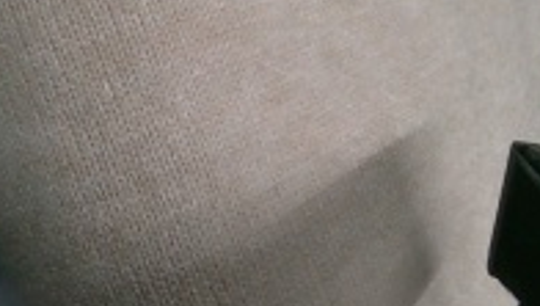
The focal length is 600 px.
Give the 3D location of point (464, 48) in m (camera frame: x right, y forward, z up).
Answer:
(0.039, 0.129, 0.021)

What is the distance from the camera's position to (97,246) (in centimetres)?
7.2

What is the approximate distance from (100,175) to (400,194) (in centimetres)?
5.2

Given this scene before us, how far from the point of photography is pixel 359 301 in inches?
3.54

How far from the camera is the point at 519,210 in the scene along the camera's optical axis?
92 millimetres

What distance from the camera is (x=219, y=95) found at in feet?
0.256

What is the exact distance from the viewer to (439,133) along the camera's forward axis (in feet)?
0.377

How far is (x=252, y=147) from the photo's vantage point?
8.0cm

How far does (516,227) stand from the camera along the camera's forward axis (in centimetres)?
9.3

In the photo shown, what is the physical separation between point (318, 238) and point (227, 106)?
0.023 meters

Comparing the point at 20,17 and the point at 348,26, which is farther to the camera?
the point at 348,26

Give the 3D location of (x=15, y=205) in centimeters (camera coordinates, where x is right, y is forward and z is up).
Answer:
(-3.3, 7.4, -0.7)

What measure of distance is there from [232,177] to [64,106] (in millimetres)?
23

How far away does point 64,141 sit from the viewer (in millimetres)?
71

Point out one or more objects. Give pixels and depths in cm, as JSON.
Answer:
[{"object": "sweater", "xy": [227, 45], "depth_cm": 8.0}]

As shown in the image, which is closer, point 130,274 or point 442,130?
point 130,274

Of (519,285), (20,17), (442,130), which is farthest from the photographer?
(442,130)
